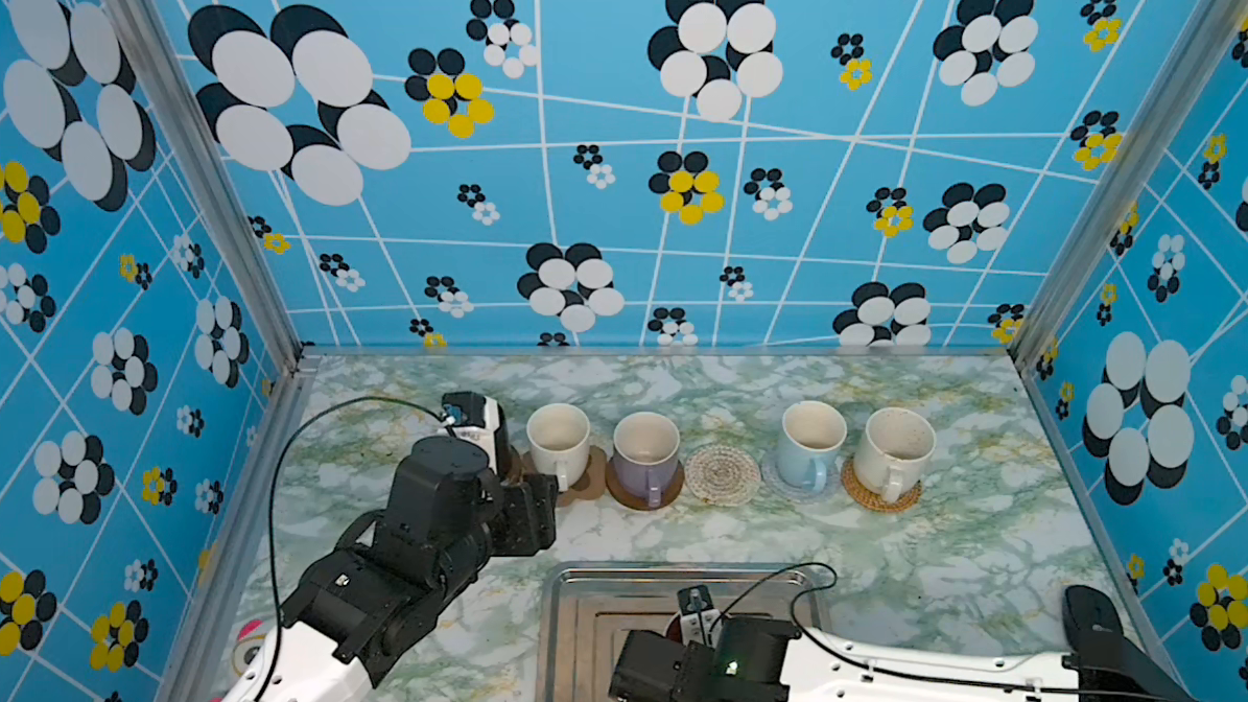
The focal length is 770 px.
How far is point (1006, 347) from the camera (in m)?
1.26
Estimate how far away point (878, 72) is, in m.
0.93
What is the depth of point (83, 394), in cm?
80.2
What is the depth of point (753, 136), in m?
0.99
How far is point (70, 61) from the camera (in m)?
0.77
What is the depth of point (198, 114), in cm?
95.2
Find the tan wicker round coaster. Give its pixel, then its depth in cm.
(851, 484), 106.3 cm
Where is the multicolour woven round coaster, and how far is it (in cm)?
(719, 474), 107.3 cm
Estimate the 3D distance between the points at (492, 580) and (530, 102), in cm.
60.1
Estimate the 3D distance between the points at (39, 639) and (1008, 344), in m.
1.36
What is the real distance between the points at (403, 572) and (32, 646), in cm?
45.9
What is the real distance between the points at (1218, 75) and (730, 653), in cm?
87.9
